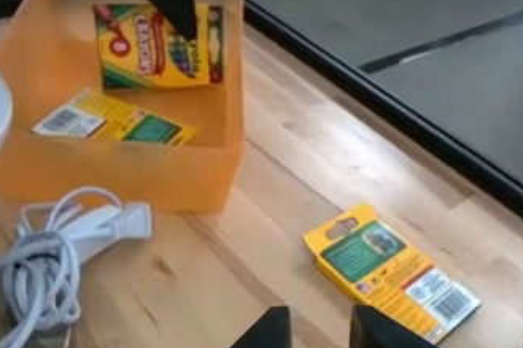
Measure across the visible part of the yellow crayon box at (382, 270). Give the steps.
Physical size ≈ 11.6 cm
Edges: (326, 222), (451, 330)
Apparent size = √((451 - 326)² + (330 - 222)²) = 165 px
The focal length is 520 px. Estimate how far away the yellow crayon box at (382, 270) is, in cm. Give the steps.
Depth = focal length · physical size / apparent size = 520 · 11.6 / 165 = 36.6 cm
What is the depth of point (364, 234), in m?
0.39
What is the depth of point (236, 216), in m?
0.40
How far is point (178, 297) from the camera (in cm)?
33.8
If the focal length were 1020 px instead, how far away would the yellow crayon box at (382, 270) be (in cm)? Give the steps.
Depth = focal length · physical size / apparent size = 1020 · 11.6 / 165 = 71.7 cm
